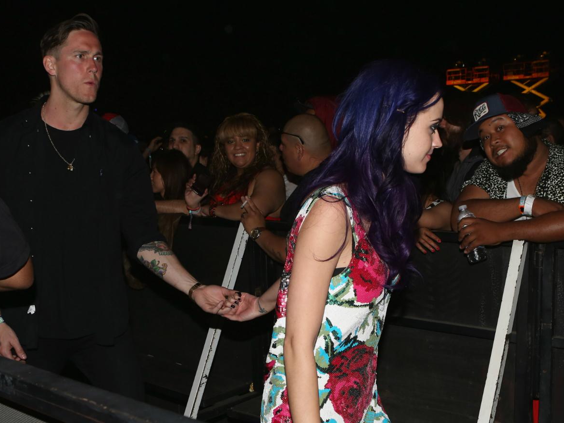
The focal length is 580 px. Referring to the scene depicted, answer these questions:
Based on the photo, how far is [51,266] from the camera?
301 cm

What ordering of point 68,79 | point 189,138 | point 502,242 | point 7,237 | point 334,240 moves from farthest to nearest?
point 189,138, point 502,242, point 68,79, point 7,237, point 334,240

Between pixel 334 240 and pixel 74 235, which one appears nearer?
pixel 334 240

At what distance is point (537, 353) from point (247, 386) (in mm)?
2312

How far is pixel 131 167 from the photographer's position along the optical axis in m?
3.24

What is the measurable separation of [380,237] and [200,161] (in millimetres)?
7158

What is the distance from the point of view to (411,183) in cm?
198

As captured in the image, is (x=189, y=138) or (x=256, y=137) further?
(x=189, y=138)

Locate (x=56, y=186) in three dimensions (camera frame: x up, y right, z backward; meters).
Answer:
(0.13, -1.17, -3.02)

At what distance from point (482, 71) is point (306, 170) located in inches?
1515

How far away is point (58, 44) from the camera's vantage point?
3060 millimetres

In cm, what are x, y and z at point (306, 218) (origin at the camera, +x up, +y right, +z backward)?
(-2, 7, -174)

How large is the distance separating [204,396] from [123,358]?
1.71 meters

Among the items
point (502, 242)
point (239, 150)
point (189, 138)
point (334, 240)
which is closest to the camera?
point (334, 240)

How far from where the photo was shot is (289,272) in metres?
1.89

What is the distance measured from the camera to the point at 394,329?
4.03 meters

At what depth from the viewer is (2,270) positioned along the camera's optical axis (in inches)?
81.9

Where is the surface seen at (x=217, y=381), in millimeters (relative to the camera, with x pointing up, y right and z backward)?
(-1423, -542, -4840)

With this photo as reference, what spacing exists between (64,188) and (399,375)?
8.25ft

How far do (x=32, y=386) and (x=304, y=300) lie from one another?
720 mm

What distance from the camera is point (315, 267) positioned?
1.64 metres

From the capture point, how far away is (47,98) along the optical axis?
3.22 meters
